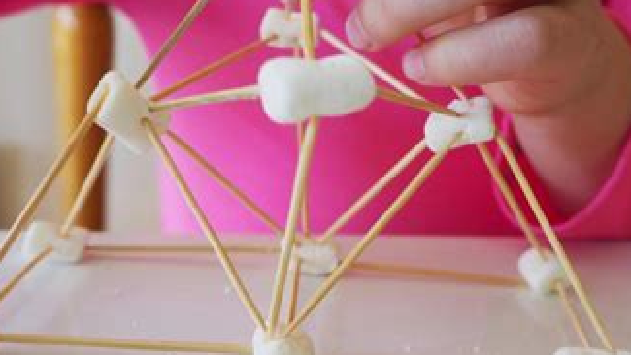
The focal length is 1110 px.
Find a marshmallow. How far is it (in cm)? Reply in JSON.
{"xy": [313, 88], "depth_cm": 20.0}
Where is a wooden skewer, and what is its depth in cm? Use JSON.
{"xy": [121, 344], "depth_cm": 22.9}
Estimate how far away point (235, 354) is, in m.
0.231
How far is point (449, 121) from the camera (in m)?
0.232
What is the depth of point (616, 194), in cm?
32.1
